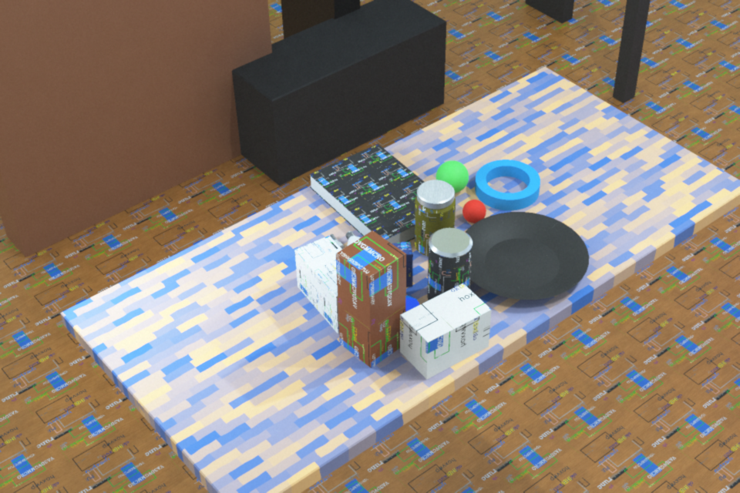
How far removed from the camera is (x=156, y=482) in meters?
2.729

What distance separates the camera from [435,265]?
5.767 feet

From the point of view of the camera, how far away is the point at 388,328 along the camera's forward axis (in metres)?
1.707

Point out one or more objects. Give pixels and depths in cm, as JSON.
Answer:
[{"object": "jar", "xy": [432, 212], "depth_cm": 183.9}, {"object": "can", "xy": [449, 261], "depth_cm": 174.1}]

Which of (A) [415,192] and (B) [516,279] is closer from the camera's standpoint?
(B) [516,279]

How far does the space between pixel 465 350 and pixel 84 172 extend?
73.53 inches

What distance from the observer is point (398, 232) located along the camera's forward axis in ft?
6.275

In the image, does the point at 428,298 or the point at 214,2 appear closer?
the point at 428,298

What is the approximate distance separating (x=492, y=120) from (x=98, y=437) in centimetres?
130.0

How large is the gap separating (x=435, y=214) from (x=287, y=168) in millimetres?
1727

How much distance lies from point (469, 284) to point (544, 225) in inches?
8.56

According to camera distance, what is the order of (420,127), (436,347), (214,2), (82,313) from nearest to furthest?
1. (436,347)
2. (82,313)
3. (214,2)
4. (420,127)

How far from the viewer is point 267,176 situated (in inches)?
140.97

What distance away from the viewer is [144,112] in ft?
10.896

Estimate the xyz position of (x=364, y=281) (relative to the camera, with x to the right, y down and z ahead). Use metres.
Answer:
(-0.007, 0.049, 1.619)

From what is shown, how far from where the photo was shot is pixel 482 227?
1934mm

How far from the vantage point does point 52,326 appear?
311.5 centimetres

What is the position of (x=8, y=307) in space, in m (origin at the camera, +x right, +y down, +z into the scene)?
(-0.984, 0.167, 3.172)
